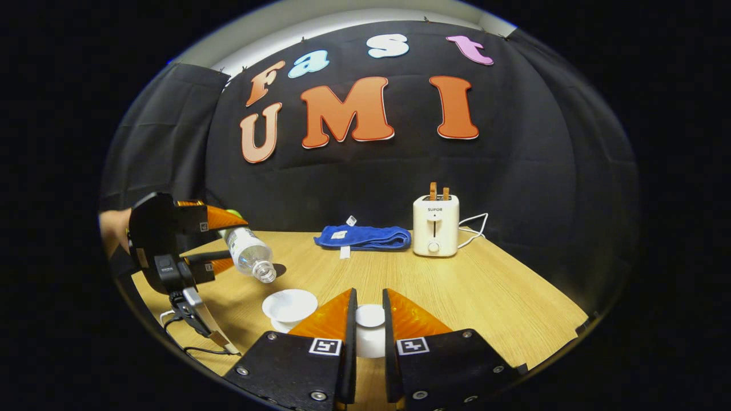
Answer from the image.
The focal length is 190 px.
Query: Give the pixel coordinates of the cream toaster.
Result: (434, 226)
Query: camera to the point at (420, 88) distance pls
In m, please.
Result: 0.506 m
Query: Of the point at (276, 220) and the point at (433, 228), which has the smaller depth?
Result: The point at (433, 228)
